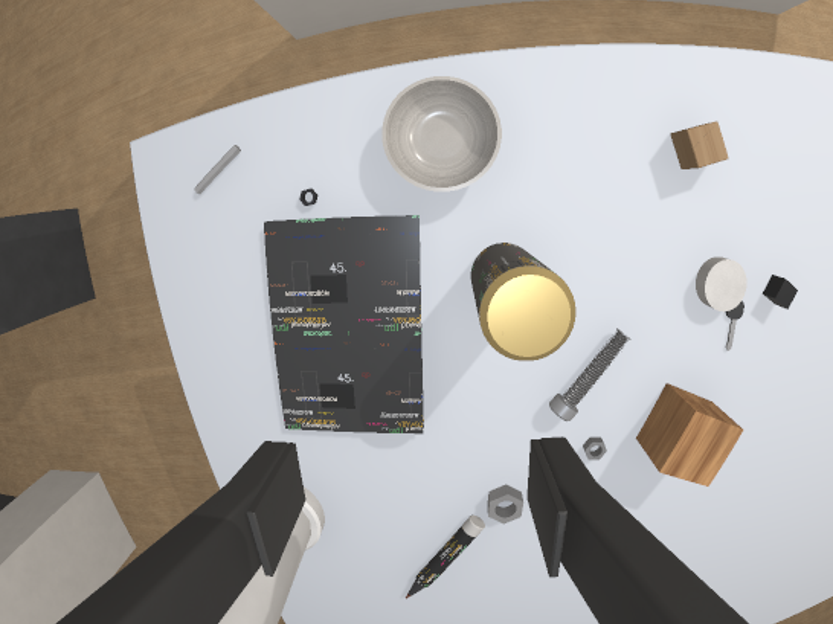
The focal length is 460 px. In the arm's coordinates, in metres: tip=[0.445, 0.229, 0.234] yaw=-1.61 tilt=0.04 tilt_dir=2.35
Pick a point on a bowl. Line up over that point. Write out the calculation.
Bowl: at (441, 133)
Spot straight below the gripper: (439, 292)
Error right in the picture ≈ 0.005 m
Error up in the picture ≈ 0.127 m
Picture right, in the arm's axes = (cos(yaw), sin(yaw)) = (cos(-1.61), sin(-1.61)) = (-0.039, -0.999)
Picture up, in the arm's axes = (-sin(yaw), cos(yaw)) = (0.999, -0.039)
Move = error right · picture right + error up · picture up = 0.005 · (-0.039, -0.999) + 0.127 · (0.999, -0.039) = (0.127, -0.010) m
Goal = tip + move = (0.445, 0.229) + (0.127, -0.010) = (0.572, 0.219) m
Length of the move = √(0.127² + (-0.010)²) = 0.127 m
Lined up before the move (within 0.02 m)? 0.127 ≥ 0.02, so no
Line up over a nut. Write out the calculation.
Nut: at (304, 200)
Spot straight below the gripper: (439, 292)
Error right in the picture ≈ -0.107 m
Error up in the picture ≈ 0.079 m
Picture right, in the arm's axes = (cos(yaw), sin(yaw)) = (cos(-1.61), sin(-1.61)) = (-0.039, -0.999)
Picture up, in the arm's axes = (-sin(yaw), cos(yaw)) = (0.999, -0.039)
Move = error right · picture right + error up · picture up = -0.107 · (-0.039, -0.999) + 0.079 · (0.999, -0.039) = (0.083, 0.104) m
Goal = tip + move = (0.445, 0.229) + (0.083, 0.104) = (0.528, 0.333) m
Length of the move = √(0.083² + 0.104²) = 0.133 m
Lined up before the move (within 0.02 m)? 0.133 ≥ 0.02, so no
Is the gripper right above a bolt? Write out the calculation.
Bolt: at (586, 379)
Spot straight below the gripper: (439, 292)
Error right in the picture ≈ 0.122 m
Error up in the picture ≈ -0.072 m
Picture right, in the arm's axes = (cos(yaw), sin(yaw)) = (cos(-1.61), sin(-1.61)) = (-0.039, -0.999)
Picture up, in the arm's axes = (-sin(yaw), cos(yaw)) = (0.999, -0.039)
Move = error right · picture right + error up · picture up = 0.122 · (-0.039, -0.999) + (-0.072) · (0.999, -0.039) = (-0.077, -0.119) m
Goal = tip + move = (0.445, 0.229) + (-0.077, -0.119) = (0.368, 0.110) m
Length of the move = √((-0.077)² + (-0.119)²) = 0.142 m
Lined up (within 0.02 m)? 0.142 ≥ 0.02, so no
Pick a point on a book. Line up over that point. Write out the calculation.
Book: at (347, 322)
Spot straight below the gripper: (439, 292)
Error right in the picture ≈ -0.076 m
Error up in the picture ≈ -0.021 m
Picture right, in the arm's axes = (cos(yaw), sin(yaw)) = (cos(-1.61), sin(-1.61)) = (-0.039, -0.999)
Picture up, in the arm's axes = (-sin(yaw), cos(yaw)) = (0.999, -0.039)
Move = error right · picture right + error up · picture up = -0.076 · (-0.039, -0.999) + (-0.021) · (0.999, -0.039) = (-0.018, 0.077) m
Goal = tip + move = (0.445, 0.229) + (-0.018, 0.077) = (0.427, 0.306) m
Length of the move = √((-0.018)² + 0.077²) = 0.079 m
Lined up before the move (within 0.02 m)? 0.079 ≥ 0.02, so no
